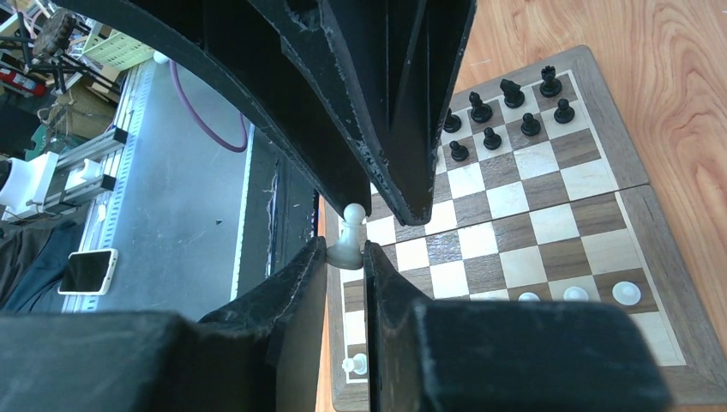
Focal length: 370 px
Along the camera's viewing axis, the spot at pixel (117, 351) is 32 mm out.
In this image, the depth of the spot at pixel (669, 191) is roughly 282 mm.
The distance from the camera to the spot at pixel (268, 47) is 121 mm.
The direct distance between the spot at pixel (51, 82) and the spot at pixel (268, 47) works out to 3751 mm.
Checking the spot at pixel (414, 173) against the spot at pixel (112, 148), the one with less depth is the spot at pixel (414, 173).
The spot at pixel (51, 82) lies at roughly 2862 mm from the camera.
